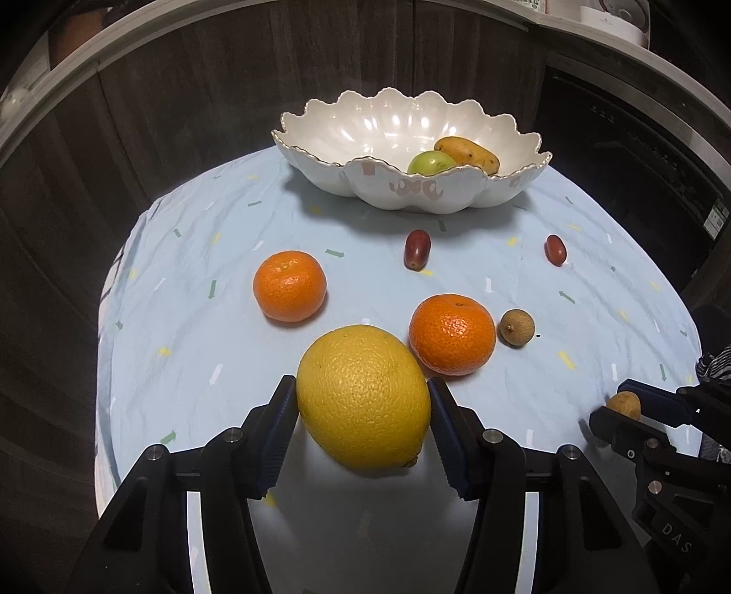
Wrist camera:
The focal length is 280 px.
Which image half, right or left, should the arm drop a lid in so it is on the other side from the small tan fruit at pixel x=516, y=326?
Answer: left
If this photo were printed mirror-reversed across a two-page spread, which page would the small tan fruit at pixel x=516, y=326 be on, left or right?
Answer: left
If a sensor reports each object's distance from the lens in meters, which reading would be higher, the big yellow citrus fruit at pixel x=364, y=403 or the green apple?
Answer: the green apple
If a point cloud filter discards everything beyond a cutoff distance, which of the big yellow citrus fruit at pixel x=364, y=403 or the small tan fruit at pixel x=516, y=326 could survive while the other is cut?
Answer: the big yellow citrus fruit
